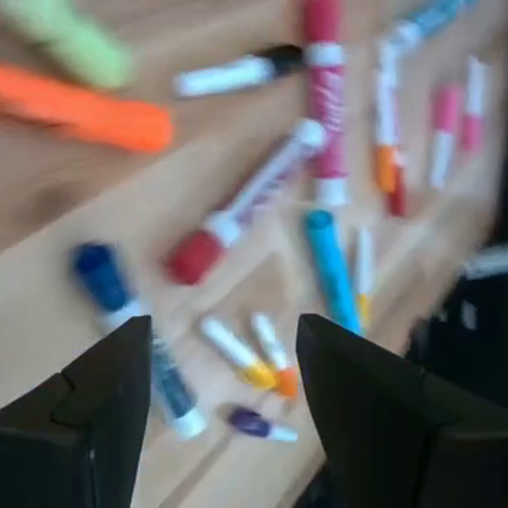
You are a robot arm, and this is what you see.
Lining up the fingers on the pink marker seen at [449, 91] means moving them 21cm right and 6cm up.
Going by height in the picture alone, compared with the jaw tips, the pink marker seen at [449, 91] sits higher.
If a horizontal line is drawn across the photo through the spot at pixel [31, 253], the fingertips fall below it.
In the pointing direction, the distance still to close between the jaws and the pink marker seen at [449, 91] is 31cm.
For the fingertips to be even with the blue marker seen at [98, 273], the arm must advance 7cm.
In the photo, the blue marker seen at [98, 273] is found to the left of the gripper.
